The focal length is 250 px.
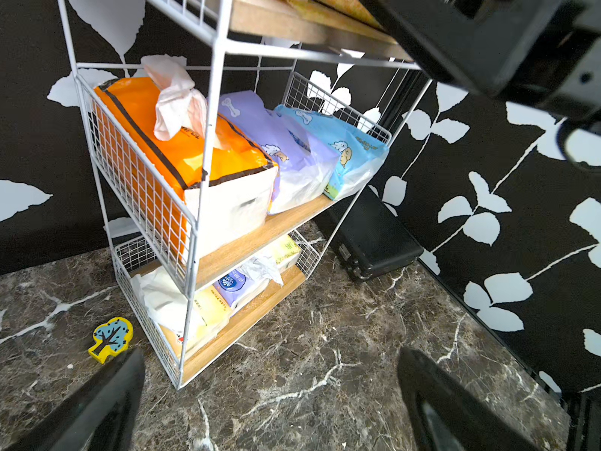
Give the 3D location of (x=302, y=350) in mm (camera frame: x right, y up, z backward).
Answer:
(1, -206, -452)

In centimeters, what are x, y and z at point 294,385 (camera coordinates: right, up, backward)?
(-1.2, -23.9, -41.1)

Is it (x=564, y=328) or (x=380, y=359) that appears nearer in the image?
(x=380, y=359)

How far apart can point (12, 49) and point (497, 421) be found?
439 mm

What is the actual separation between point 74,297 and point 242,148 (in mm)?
378

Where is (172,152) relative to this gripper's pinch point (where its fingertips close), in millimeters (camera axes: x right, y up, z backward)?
(-79, 96, -70)

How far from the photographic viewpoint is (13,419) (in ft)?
0.861

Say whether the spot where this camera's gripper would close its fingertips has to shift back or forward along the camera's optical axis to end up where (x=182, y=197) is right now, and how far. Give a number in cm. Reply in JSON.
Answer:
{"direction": "forward", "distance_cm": 5.9}

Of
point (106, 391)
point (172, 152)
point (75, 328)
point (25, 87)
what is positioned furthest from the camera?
point (75, 328)

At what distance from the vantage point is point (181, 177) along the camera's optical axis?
159 millimetres

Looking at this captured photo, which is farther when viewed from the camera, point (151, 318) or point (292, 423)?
point (292, 423)

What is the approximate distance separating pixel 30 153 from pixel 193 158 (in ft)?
1.019

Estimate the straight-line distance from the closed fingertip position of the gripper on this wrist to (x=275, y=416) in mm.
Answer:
349

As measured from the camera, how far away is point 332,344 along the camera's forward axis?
48.3cm

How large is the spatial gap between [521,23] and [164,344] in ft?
1.325

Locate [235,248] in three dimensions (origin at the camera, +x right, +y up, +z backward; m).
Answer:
(-0.061, -0.019, -0.229)

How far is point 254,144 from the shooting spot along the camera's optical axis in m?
0.214

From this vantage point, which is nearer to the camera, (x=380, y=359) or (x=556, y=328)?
(x=380, y=359)

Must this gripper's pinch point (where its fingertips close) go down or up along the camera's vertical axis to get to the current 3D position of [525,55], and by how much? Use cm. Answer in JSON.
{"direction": "up", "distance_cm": 9.8}

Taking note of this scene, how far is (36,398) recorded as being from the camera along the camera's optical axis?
280mm

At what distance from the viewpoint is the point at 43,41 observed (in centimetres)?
23.9

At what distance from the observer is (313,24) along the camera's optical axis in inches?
4.80

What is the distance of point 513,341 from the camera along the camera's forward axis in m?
0.714

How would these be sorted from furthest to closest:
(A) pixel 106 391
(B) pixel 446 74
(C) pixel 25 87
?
(C) pixel 25 87 → (B) pixel 446 74 → (A) pixel 106 391

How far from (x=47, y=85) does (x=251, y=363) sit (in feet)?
1.455

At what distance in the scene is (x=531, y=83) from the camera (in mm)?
90

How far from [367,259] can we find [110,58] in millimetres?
543
